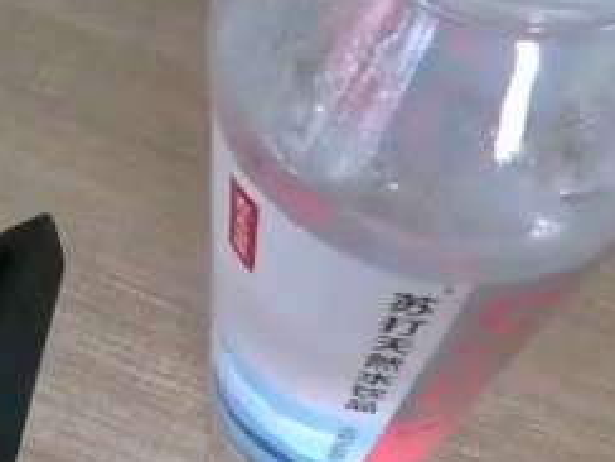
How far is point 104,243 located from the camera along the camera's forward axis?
0.801ft

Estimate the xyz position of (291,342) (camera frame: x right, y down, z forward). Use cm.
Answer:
(-0.3, 1.6, 11.9)

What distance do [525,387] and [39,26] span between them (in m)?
0.196

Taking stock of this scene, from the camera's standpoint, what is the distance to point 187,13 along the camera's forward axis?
0.944 ft

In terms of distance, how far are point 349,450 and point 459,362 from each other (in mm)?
39

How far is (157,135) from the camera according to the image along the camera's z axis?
26.4 centimetres

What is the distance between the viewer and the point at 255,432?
0.158 meters

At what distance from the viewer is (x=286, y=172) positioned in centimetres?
9.3

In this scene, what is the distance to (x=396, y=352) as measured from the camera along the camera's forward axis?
0.112 m

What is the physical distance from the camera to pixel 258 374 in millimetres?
137

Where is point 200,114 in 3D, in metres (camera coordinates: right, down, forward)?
(-0.035, -0.037, 0.269)

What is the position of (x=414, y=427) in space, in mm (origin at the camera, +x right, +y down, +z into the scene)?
(18, 34, 139)

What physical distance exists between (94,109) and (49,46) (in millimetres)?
30

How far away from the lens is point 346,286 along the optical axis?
0.331 feet

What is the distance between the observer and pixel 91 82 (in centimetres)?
27.1
